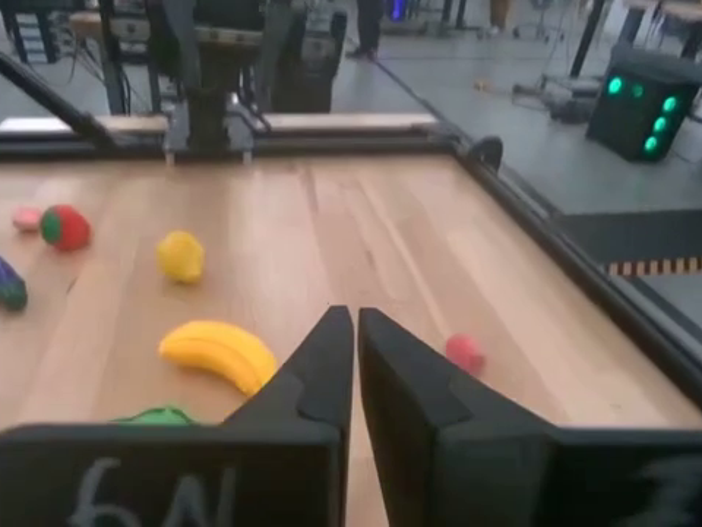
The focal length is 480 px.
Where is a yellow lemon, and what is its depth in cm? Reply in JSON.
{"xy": [180, 251], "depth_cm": 42.9}
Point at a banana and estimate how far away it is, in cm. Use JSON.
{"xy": [206, 344], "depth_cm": 34.3}
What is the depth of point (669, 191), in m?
2.630
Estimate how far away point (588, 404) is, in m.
0.346
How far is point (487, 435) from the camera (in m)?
0.055
